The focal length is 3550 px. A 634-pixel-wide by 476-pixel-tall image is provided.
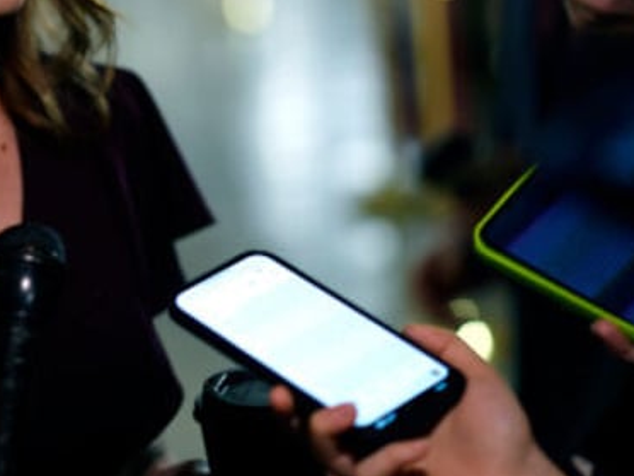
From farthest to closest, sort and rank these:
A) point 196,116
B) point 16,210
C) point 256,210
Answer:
point 196,116, point 256,210, point 16,210

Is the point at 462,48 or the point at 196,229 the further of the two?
the point at 462,48

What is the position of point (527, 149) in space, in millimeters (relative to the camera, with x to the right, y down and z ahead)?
(266, -112, 4493)

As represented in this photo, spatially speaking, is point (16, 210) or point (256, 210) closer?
point (16, 210)

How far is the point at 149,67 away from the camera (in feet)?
41.8

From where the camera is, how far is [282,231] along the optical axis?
9.45m

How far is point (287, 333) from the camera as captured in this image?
273 cm

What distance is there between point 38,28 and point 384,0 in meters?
7.13

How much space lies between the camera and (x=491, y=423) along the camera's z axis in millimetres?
2790

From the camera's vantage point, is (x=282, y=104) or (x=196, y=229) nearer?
(x=196, y=229)

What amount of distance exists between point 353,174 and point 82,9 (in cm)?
682

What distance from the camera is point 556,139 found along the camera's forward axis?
3.07 meters

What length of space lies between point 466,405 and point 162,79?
9678mm

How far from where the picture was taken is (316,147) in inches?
432

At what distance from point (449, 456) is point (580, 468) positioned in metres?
0.37

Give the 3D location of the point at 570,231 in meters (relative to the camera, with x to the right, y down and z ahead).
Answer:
(0.20, -0.01, 2.83)

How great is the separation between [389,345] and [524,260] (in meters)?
0.15

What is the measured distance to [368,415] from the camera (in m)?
2.59

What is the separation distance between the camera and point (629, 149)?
8.94 ft

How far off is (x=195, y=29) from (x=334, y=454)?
11.4 metres

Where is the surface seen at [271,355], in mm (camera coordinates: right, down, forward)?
(-34, 89, 2678)

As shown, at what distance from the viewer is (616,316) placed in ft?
9.01

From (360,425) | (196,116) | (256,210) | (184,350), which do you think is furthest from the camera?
(196,116)
